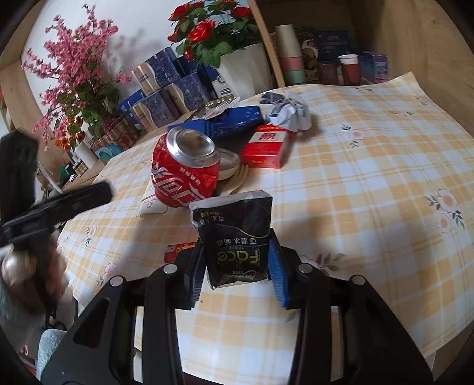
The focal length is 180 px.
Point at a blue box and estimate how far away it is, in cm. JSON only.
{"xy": [249, 122], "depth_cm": 30.0}
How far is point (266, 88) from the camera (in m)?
0.497
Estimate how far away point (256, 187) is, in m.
0.234
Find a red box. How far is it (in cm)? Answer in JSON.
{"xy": [269, 147], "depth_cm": 24.7}
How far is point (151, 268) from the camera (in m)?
0.198
